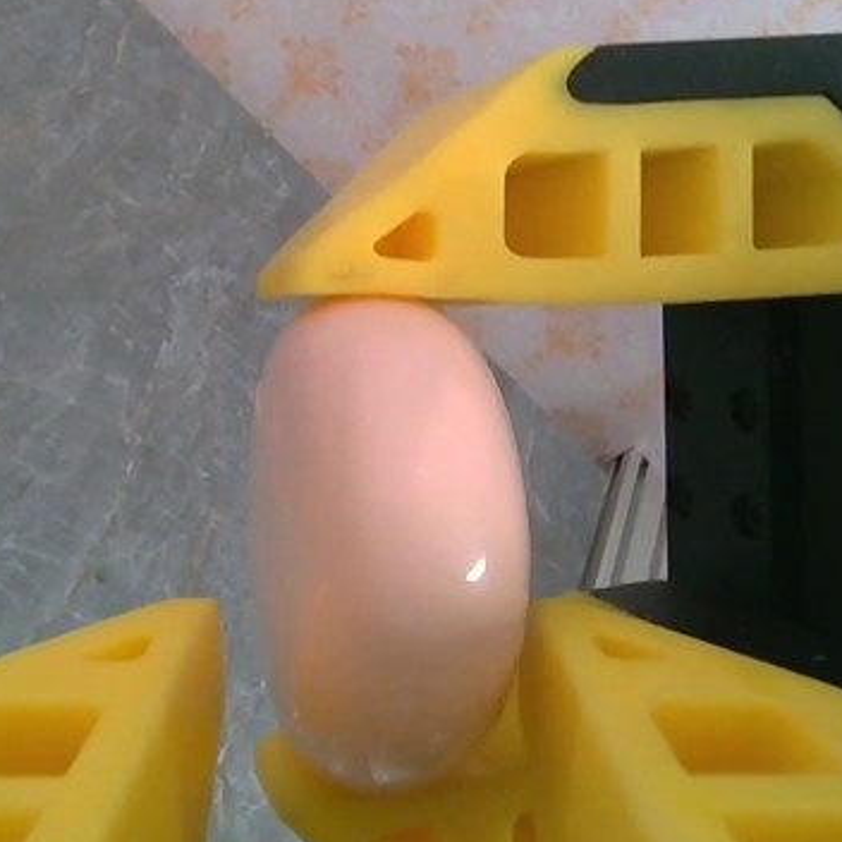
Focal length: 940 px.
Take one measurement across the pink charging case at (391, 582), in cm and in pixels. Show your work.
Physical size ≈ 4.4 cm
Endpoints: (391, 302), (391, 788)
Apparent size = 788 - 302 = 486 px
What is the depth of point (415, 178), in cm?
9.3
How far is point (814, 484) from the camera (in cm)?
13.2
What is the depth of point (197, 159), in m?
0.619
